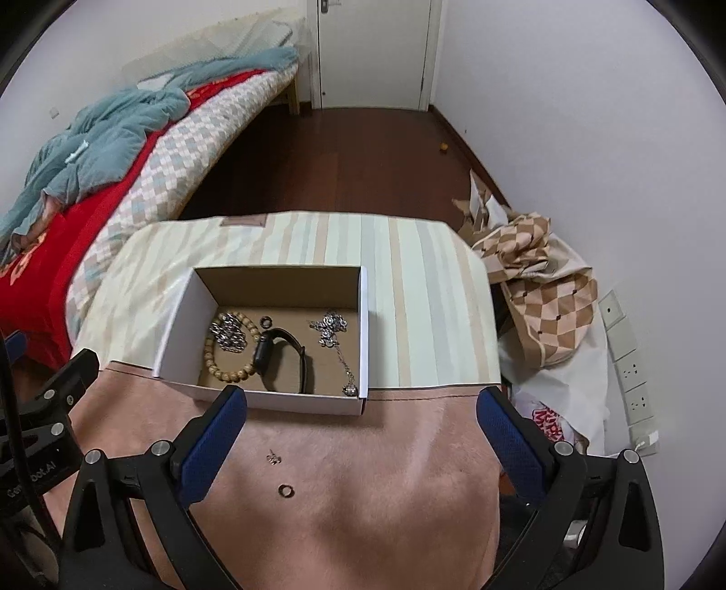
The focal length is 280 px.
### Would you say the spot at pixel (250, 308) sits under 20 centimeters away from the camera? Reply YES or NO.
NO

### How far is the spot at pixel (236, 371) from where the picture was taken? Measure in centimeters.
Around 26.3 centimeters

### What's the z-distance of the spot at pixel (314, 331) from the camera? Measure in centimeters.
Around 29.0 centimeters

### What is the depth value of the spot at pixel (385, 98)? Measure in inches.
Around 69.4 inches

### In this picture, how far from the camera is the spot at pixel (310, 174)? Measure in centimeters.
Around 123.3 centimeters

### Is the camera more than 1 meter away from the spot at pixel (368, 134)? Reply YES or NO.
YES

